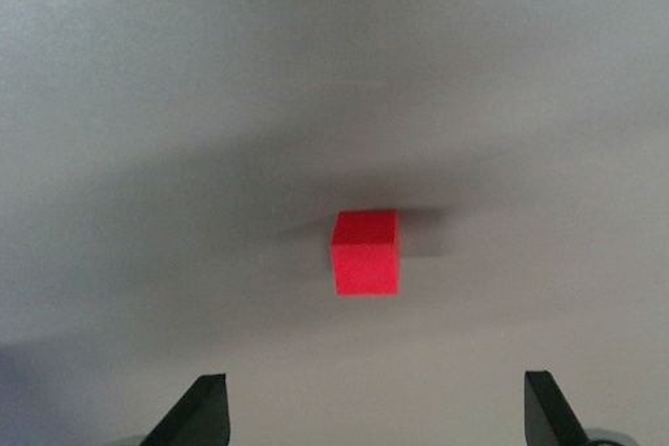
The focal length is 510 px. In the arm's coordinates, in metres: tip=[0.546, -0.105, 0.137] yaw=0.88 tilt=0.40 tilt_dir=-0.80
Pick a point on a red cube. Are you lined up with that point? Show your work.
Red cube: pixel (365, 236)
Where the gripper would land: (399, 181)
Gap right in the image ≈ -0.018 m
Gap up in the image ≈ -0.022 m
Image right, in the arm's axes = (cos(yaw), sin(yaw)) = (cos(0.88), sin(0.88)) = (0.637, 0.771)
Image up, in the arm's axes = (-sin(yaw), cos(yaw)) = (-0.771, 0.637)
Move = gap right * image right + gap up * image up = -0.018 * (0.637, 0.771) + (-0.022) * (-0.771, 0.637) = (0.005, -0.028) m
New position = tip + move = (0.546, -0.105) + (0.005, -0.028) = (0.551, -0.133) m
Distance to move = sqrt(0.005^2 + (-0.028)^2) = 0.028 m
Lined up (within 0.02 m)? 0.028 >= 0.02, so no
